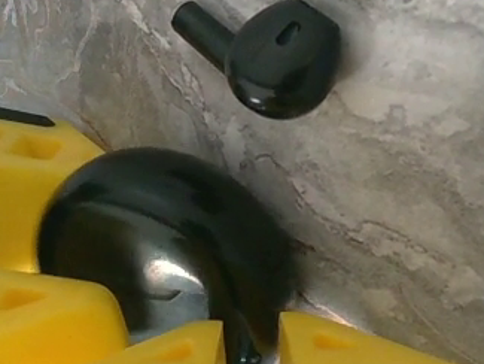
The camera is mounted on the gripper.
(1) What is the earbud at <274, 57>'s position relative to the fingertips, in the tool frame (cm)? Roughly is fine. Say it as you would aloud.
Solution: Zero centimetres to the right, five centimetres up, zero centimetres forward
(2) Work out how far the gripper fingertips are from the case at <163, 246>. In cm, please. Roughly is fine. Say it as you would aloud.
Solution: Two centimetres
